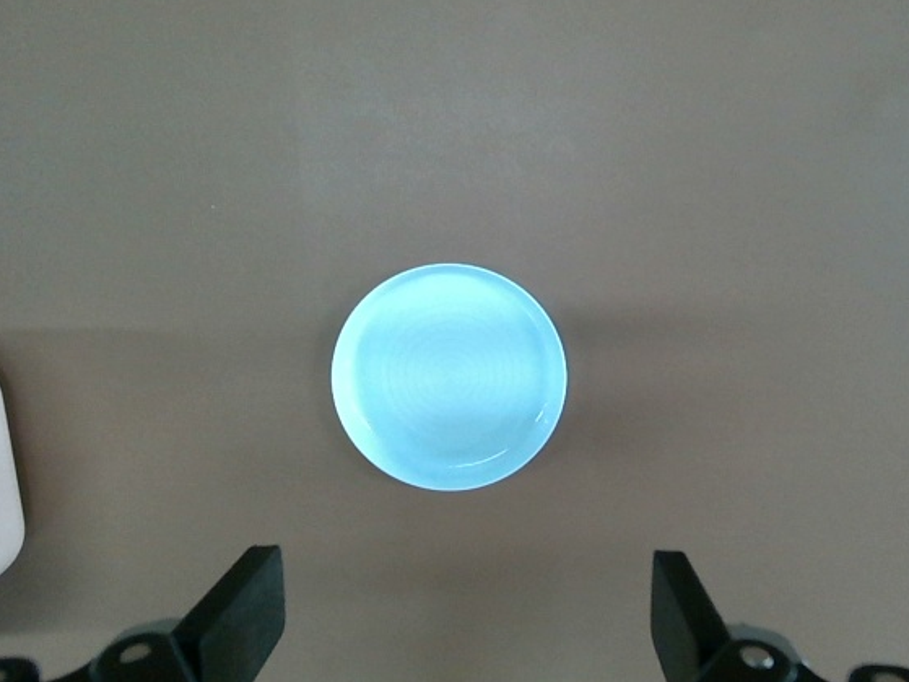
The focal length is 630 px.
Input: Would you mind estimating how wide the light blue plate is?
Output: 18.4cm.
